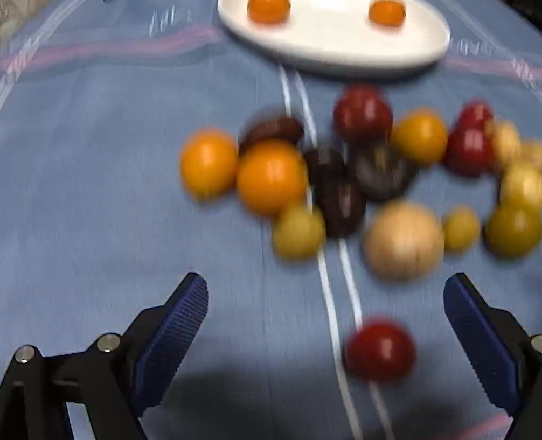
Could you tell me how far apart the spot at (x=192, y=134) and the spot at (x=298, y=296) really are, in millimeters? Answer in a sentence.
The Euclidean distance from the spot at (x=192, y=134) to the spot at (x=298, y=296) measures 132 mm.

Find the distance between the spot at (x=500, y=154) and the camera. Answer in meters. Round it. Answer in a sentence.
The range from the camera to the spot at (x=500, y=154) is 0.19 m.

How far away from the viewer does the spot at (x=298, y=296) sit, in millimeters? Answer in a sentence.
The camera sees the spot at (x=298, y=296) at a depth of 165 mm.

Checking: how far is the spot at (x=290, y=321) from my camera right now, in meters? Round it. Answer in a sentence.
From the viewpoint of this photo, the spot at (x=290, y=321) is 0.16 m away.

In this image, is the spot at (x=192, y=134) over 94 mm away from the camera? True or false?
true

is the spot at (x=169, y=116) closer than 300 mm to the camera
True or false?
true

